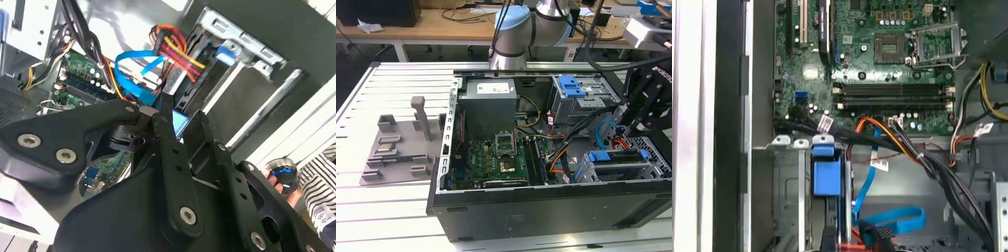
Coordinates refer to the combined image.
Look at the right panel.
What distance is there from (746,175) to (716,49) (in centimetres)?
10.0

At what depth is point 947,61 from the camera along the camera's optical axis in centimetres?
35.0

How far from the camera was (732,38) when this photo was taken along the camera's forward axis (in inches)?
7.95

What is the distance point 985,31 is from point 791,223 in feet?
1.107

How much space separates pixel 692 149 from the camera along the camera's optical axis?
0.370 meters

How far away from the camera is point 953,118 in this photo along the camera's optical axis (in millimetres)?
348

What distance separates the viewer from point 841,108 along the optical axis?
0.334 metres

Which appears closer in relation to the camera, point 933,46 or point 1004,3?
point 1004,3

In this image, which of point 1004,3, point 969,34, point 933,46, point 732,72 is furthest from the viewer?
point 933,46

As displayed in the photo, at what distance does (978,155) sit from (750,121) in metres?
0.244

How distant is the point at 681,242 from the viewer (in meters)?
0.356

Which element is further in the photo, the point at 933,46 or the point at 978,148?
the point at 933,46

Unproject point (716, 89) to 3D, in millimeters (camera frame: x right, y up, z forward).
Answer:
(-93, 28, 198)

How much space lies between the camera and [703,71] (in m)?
0.382

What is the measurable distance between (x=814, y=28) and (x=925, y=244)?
0.332m

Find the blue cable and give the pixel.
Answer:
(893, 219)

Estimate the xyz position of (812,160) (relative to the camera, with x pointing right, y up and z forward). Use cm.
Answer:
(-2.3, -2.8, 21.1)

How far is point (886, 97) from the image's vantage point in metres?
0.350
